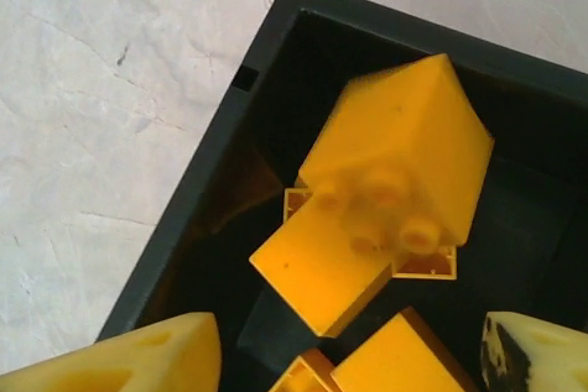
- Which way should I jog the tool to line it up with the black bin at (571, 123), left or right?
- Confirmed: right.
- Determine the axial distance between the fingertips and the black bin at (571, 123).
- About 53 mm, forward only.
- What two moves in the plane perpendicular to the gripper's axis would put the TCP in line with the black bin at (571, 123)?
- Shift 60 mm right and 23 mm up.
